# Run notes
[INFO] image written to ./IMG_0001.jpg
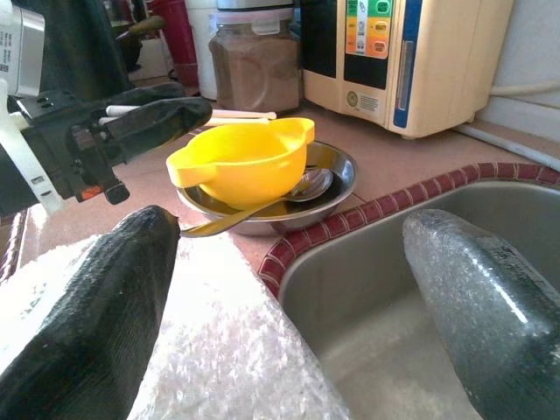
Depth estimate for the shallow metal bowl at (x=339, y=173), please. 33.5 cm
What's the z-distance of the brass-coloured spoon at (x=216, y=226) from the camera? 24.7 cm
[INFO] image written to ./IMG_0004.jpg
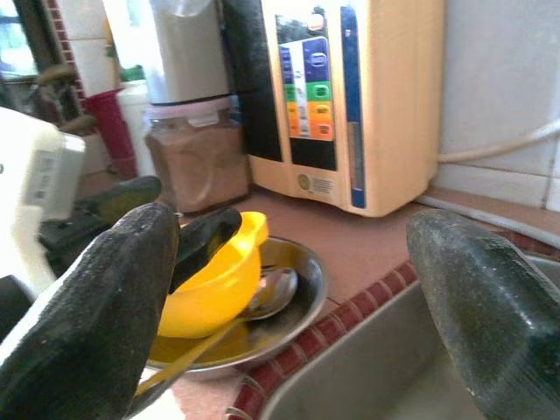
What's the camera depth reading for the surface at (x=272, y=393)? 22.4 cm
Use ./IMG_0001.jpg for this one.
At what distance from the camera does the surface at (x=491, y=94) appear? 45.2 cm
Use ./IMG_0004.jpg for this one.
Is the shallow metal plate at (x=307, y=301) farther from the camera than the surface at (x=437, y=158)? no
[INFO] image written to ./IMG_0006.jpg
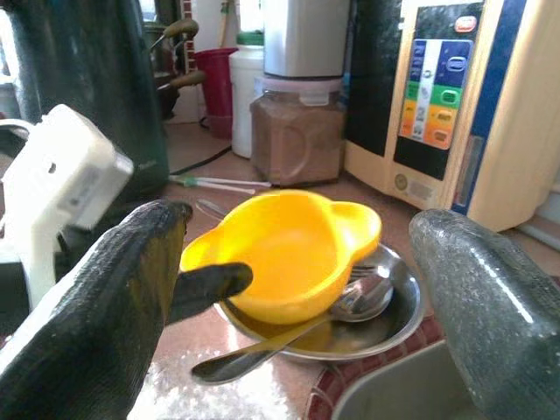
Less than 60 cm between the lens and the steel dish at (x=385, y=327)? yes
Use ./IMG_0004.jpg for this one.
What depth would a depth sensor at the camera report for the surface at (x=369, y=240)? 36.3 cm
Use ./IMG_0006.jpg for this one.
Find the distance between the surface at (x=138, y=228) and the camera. 7.7 cm
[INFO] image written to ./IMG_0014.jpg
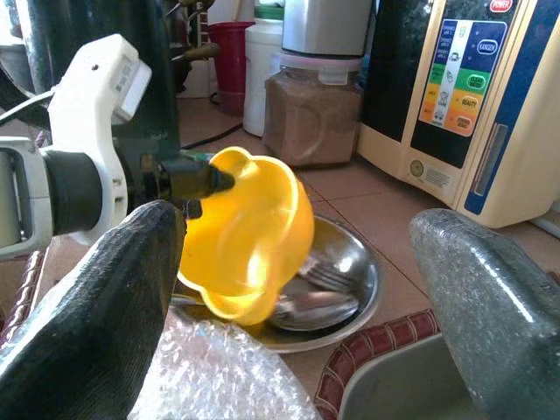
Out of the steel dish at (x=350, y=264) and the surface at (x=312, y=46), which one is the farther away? the surface at (x=312, y=46)
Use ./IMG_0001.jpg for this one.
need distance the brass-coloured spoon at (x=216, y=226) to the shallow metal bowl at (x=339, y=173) 14.1 cm
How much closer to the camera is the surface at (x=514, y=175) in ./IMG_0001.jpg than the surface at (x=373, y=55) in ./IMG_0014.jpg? 8.7 cm
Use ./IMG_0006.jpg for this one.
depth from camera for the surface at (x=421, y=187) 38.4 cm
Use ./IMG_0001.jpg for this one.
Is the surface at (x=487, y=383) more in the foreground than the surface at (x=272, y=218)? yes
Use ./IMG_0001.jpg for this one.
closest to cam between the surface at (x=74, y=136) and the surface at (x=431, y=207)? the surface at (x=74, y=136)
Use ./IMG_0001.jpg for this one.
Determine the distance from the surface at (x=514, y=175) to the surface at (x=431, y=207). 9.9 cm
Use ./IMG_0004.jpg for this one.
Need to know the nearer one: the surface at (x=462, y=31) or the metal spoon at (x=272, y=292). the metal spoon at (x=272, y=292)
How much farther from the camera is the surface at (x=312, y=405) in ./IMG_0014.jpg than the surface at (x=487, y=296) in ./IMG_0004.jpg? 10.8 cm
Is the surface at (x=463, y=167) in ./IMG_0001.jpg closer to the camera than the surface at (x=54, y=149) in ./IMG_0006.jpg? no
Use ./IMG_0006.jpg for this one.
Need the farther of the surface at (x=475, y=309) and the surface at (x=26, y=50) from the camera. the surface at (x=26, y=50)
